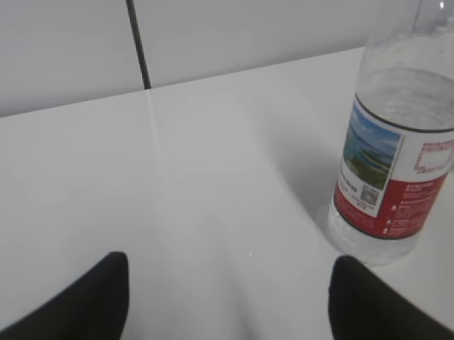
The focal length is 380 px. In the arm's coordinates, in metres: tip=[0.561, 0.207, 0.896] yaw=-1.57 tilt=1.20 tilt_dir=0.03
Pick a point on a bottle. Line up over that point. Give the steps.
Bottle: pixel (403, 146)
Spot straight below the gripper: below the picture
Gap right in the picture: about 0.087 m
Gap up in the picture: about 0.088 m
Picture right, in the arm's axes = (cos(yaw), sin(yaw)) = (cos(-1.57), sin(-1.57)) = (0.001, -1.000)
Picture up, in the arm's axes = (-sin(yaw), cos(yaw)) = (1.000, 0.001)
Move = gap right * picture right + gap up * picture up = 0.087 * (0.001, -1.000) + 0.088 * (1.000, 0.001) = (0.088, -0.087) m
Goal = tip + move = (0.561, 0.207) + (0.088, -0.087) = (0.649, 0.120) m
Distance to move = sqrt(0.088^2 + (-0.087)^2) = 0.124 m
Already lined up (within 0.02 m)? 0.124 >= 0.02, so no
